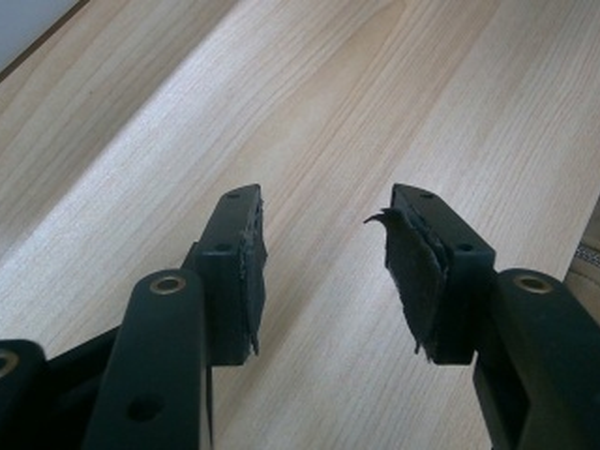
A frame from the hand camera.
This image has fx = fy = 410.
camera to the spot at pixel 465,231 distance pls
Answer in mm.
approx. 79 millimetres
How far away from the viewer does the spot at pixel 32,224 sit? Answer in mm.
approx. 136 millimetres
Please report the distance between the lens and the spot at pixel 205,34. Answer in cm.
approx. 16.4 centimetres
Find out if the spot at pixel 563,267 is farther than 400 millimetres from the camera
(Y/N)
N
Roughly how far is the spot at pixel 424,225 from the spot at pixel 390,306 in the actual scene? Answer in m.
approx. 0.075 metres
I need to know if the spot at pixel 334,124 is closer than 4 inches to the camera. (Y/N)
N
